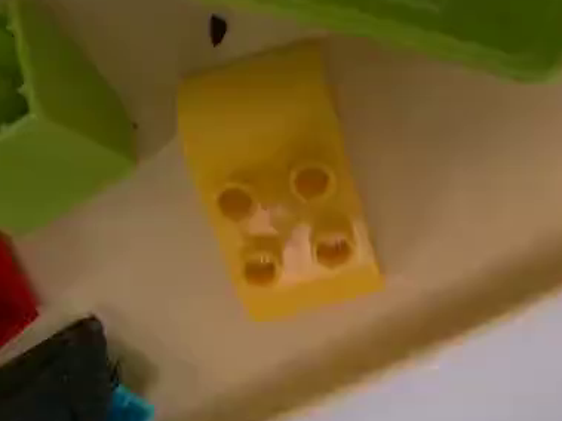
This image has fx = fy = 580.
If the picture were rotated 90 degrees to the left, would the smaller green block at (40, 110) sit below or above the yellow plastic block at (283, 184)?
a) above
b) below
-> b
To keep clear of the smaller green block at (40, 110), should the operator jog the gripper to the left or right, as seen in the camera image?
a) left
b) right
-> b
